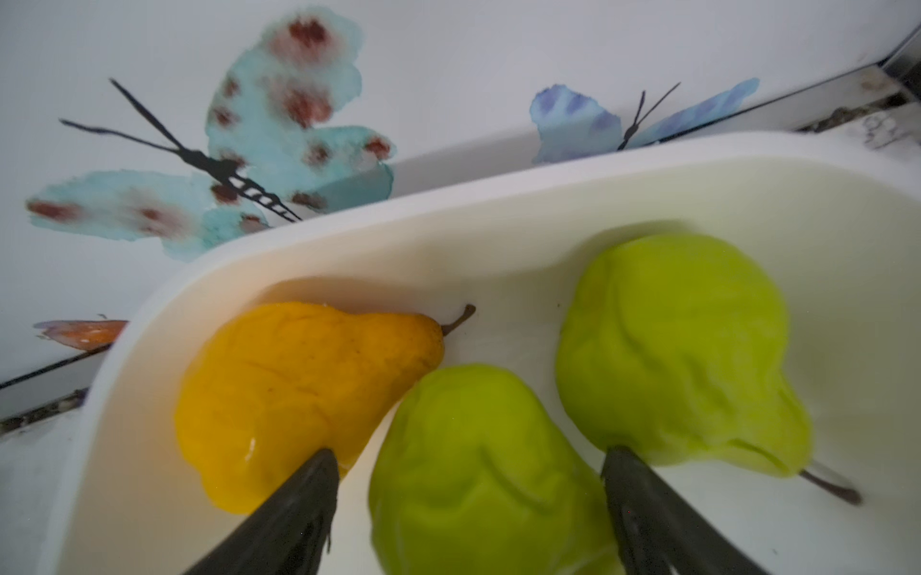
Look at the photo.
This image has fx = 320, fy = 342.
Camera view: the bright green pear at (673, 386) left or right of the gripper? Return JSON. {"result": "right"}
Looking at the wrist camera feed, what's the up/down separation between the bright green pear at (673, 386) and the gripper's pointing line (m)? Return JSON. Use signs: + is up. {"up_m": 0.028}
